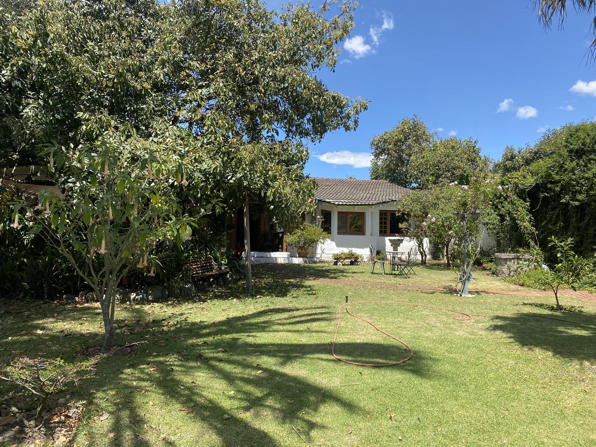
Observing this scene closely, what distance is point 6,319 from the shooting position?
641 centimetres

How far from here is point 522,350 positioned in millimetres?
5122

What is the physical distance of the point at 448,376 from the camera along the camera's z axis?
4230 millimetres

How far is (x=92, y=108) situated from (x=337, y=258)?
12.2 m

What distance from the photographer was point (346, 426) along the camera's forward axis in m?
3.17

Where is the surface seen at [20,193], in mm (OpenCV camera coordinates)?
(-7227, -777, 9218)

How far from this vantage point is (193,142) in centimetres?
630

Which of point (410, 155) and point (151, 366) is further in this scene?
point (410, 155)

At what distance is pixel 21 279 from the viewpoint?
26.9 ft

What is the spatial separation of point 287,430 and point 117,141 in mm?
5508

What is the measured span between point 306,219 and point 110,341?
15039 mm

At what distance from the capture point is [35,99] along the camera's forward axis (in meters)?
7.89

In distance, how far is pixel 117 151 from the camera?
243 inches

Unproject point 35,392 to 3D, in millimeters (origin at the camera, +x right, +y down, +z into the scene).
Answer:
(-2268, 1460, 3046)

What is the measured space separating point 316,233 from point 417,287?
23.3 feet

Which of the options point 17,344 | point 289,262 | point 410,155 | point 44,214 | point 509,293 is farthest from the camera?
point 410,155

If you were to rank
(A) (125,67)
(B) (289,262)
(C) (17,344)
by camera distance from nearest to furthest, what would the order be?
1. (C) (17,344)
2. (A) (125,67)
3. (B) (289,262)

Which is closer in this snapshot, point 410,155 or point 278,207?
point 278,207

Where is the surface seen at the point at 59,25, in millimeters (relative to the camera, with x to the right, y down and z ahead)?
(-5254, -4372, 7823)

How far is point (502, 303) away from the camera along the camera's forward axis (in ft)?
28.3

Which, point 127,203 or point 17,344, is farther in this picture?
point 17,344

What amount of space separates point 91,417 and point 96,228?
5.95ft

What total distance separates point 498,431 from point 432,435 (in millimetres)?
605
